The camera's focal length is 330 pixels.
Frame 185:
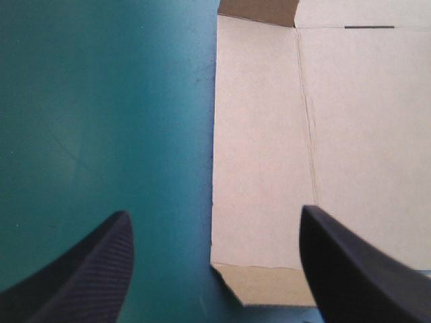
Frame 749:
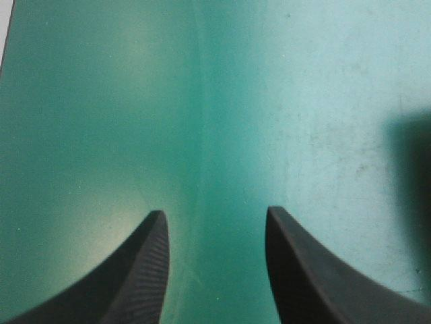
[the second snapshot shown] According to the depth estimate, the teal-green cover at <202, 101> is 288 mm from the camera.
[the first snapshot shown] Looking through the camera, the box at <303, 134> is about 345 mm away.
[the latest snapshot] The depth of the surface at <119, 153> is 289 mm.
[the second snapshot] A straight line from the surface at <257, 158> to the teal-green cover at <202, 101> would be 68 mm long.
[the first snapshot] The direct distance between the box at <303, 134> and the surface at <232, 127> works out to 73 mm.
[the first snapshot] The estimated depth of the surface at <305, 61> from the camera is 388 mm.
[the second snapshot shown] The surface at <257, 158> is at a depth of 272 mm.
